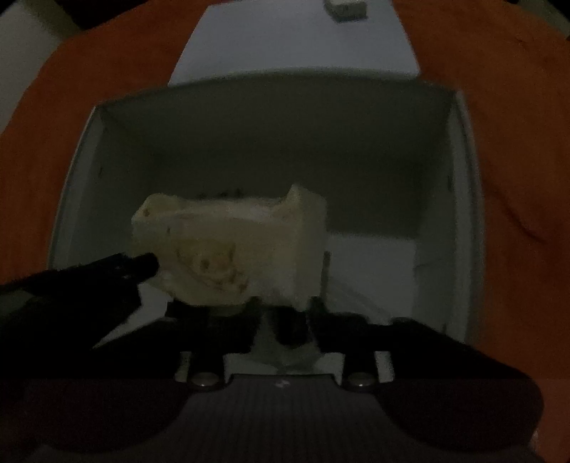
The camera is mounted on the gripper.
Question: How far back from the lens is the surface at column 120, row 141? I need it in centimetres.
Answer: 24.9 centimetres

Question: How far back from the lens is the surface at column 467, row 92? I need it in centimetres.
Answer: 28.0 centimetres

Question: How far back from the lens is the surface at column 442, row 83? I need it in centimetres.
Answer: 28.8 centimetres

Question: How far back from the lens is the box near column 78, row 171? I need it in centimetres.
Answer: 19.8 centimetres

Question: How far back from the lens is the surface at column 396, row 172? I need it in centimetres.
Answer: 27.2 centimetres

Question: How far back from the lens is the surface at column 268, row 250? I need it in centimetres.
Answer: 15.6 centimetres

